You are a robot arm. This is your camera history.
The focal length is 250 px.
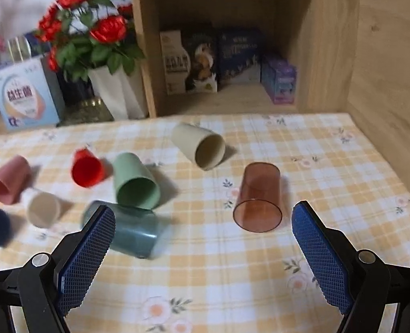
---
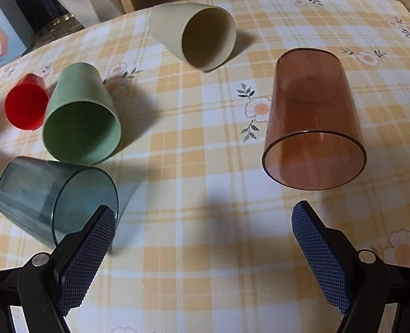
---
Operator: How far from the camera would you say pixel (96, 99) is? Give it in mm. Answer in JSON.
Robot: {"result_mm": 173}
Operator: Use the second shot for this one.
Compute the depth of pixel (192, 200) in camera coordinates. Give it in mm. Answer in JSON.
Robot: {"result_mm": 183}
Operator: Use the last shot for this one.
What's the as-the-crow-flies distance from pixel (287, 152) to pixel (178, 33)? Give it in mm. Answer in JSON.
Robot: {"result_mm": 147}
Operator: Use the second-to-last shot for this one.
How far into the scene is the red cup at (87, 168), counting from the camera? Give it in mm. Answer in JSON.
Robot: {"result_mm": 433}
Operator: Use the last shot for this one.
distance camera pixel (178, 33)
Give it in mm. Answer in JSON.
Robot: {"result_mm": 206}
